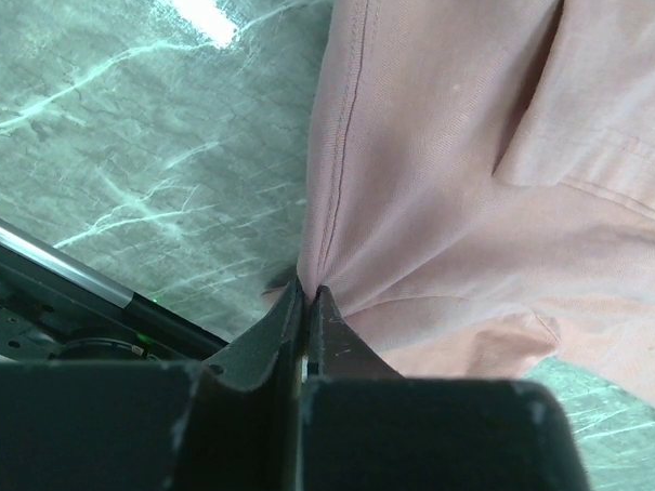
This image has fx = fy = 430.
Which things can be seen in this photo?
A piece of fabric, a marbled surface, a gripper and part of a dark device with a metallic strip are in view.
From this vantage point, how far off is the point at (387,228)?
19.3 centimetres or so.
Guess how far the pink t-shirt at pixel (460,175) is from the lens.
Looks like 19.0 centimetres.
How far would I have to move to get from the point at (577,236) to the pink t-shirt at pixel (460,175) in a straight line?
approx 8.1 centimetres
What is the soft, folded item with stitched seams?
A piece of cloth, likely a garment
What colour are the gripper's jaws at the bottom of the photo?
Black
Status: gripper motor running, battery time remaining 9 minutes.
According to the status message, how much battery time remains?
The battery has 9 minutes remaining.
